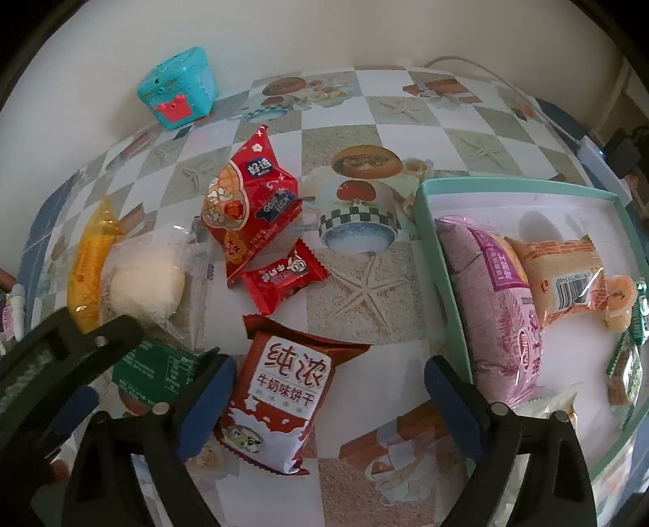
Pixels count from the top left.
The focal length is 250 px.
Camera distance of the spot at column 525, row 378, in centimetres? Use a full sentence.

The scene depth at the spot at column 525, row 378 is 7.9 cm.

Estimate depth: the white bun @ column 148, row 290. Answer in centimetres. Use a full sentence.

The distance from the camera to the white bun @ column 148, row 290 comes out to 11.7 cm.

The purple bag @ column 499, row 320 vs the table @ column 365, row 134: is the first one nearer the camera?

Yep.

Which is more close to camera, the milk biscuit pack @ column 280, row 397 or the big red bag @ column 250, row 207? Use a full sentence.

When the milk biscuit pack @ column 280, row 397 and the big red bag @ column 250, row 207 are compared by distance to the camera, the closer is the milk biscuit pack.

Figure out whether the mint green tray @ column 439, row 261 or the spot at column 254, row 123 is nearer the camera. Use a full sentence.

Between the spot at column 254, row 123 and the mint green tray @ column 439, row 261, the one closer to the camera is the mint green tray @ column 439, row 261.

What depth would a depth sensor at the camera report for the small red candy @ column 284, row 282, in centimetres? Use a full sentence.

The small red candy @ column 284, row 282 is at a depth of 13.2 cm.

